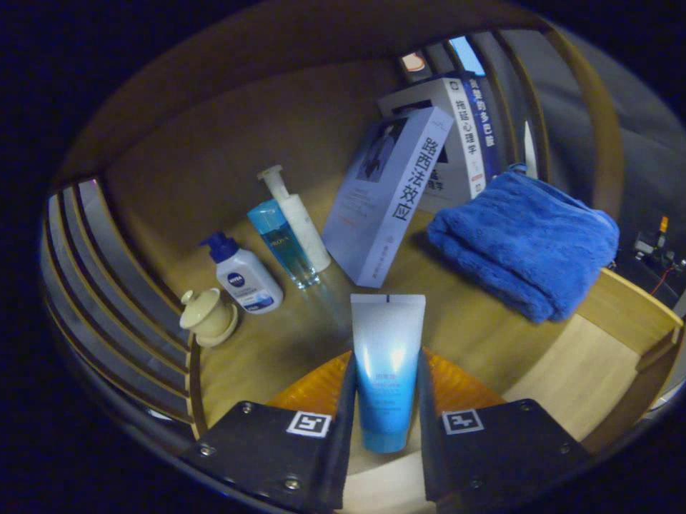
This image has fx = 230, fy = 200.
The spot at <336, 351> is at a depth of 210mm.
In camera coordinates, the spot at <401, 118> has a depth of 242mm.
Along the camera's viewing axis, the spot at <373, 441> is 101mm out.
Along the camera's viewing axis, the spot at <344, 384> is 99mm out.
Straight-line distance, the spot at <401, 118> to the spot at <373, 441>: 368mm.
In camera coordinates, the spot at <352, 204> has a depth of 302mm.
Looking at the spot at <289, 308> and the spot at <460, 154>, the camera sits closer to the spot at <460, 154>.
